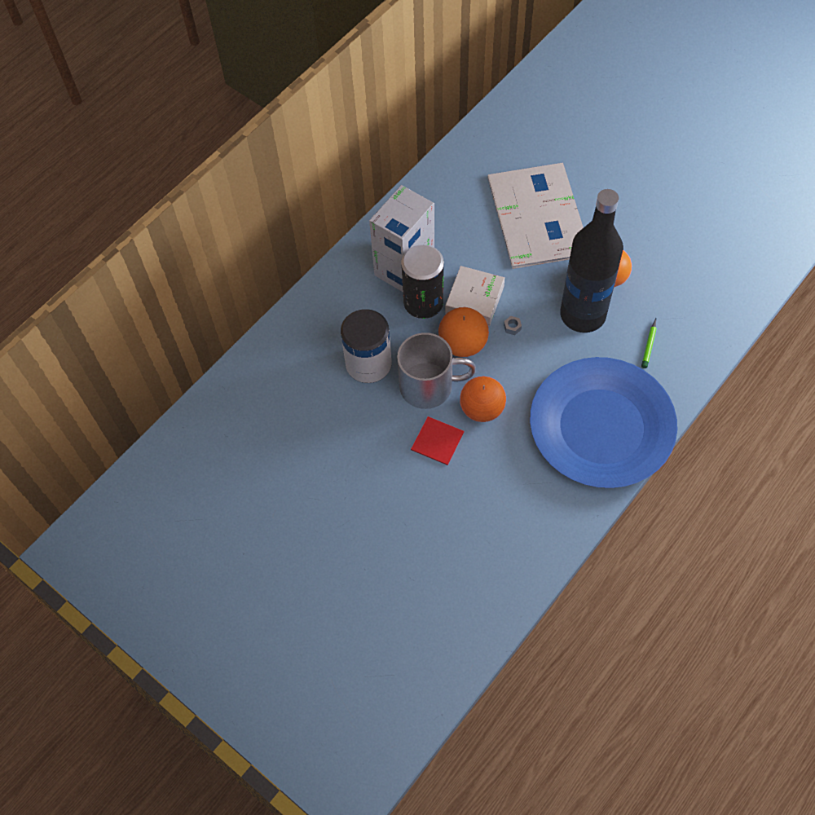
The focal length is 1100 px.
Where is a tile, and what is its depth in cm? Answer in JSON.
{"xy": [438, 440], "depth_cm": 169.9}
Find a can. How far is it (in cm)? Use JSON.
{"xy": [366, 345], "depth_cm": 165.9}
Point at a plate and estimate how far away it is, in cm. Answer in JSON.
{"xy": [603, 422], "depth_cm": 170.7}
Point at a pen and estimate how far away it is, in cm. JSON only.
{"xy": [649, 345], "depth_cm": 176.1}
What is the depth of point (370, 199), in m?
2.297
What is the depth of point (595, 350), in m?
1.771
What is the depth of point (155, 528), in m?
1.650
